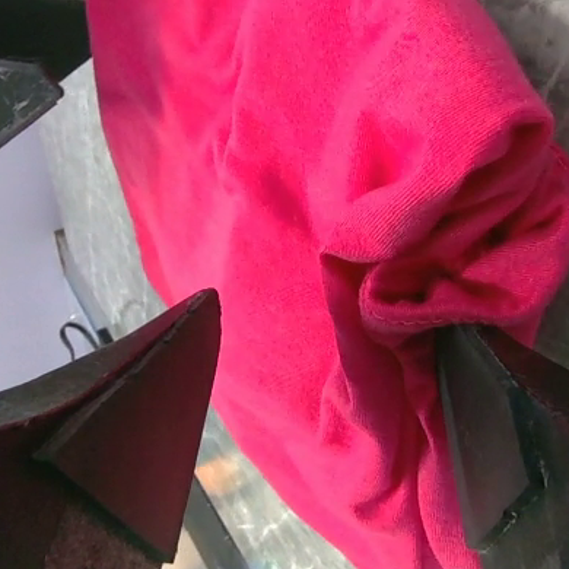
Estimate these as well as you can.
How far does the TCP still need to travel forward to reach the level of the red cloth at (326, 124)? Answer in mm. Format: JSON Answer: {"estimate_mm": 31}
gripper axis vs the red cloth: inside 16 millimetres? Format: JSON Answer: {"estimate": false}
